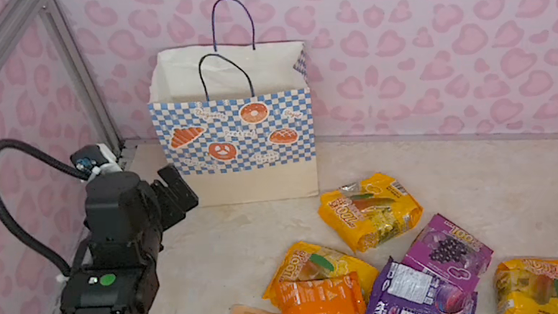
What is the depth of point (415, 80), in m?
1.147
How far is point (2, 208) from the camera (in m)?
0.511
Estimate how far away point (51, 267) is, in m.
0.573
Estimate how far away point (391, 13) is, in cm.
103.2
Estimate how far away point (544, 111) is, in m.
1.219
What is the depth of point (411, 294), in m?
0.895
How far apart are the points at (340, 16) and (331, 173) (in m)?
0.332
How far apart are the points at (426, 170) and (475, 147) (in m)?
0.136
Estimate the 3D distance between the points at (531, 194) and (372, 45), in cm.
45.7
